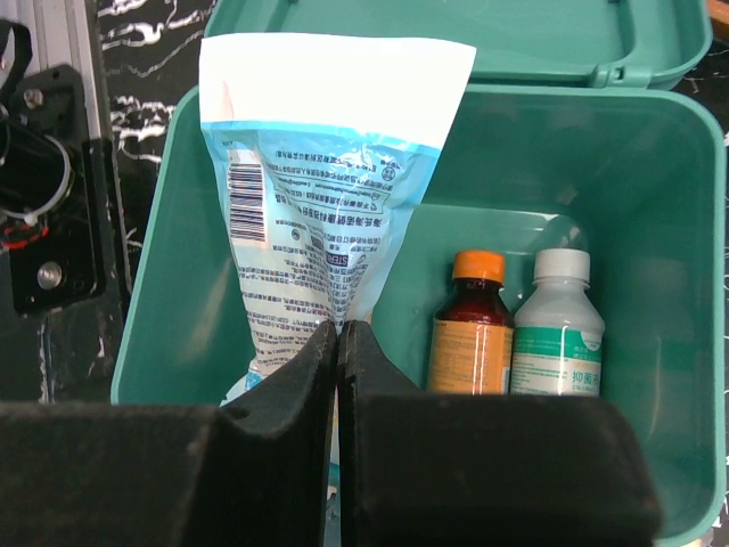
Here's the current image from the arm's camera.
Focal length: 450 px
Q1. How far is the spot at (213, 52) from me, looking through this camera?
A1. 0.139 m

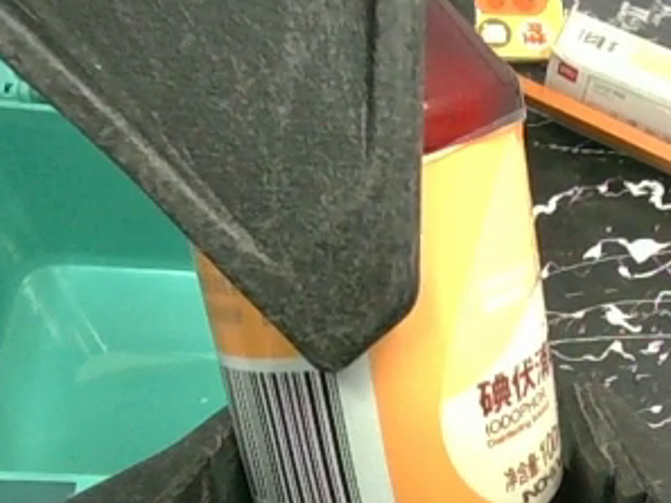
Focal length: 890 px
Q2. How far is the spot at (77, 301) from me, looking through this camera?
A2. 0.475 m

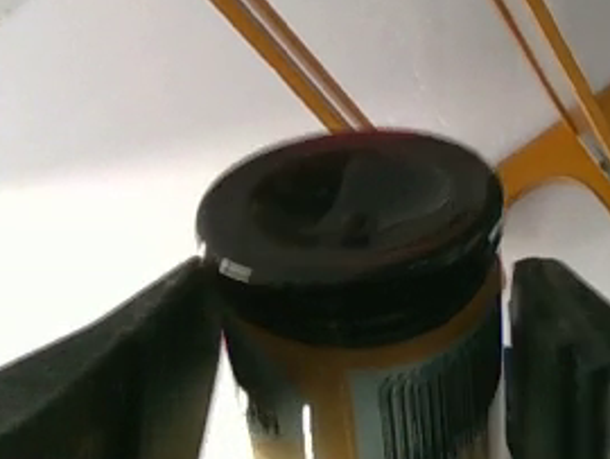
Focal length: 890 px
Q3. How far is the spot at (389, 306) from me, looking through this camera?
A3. 0.118 m

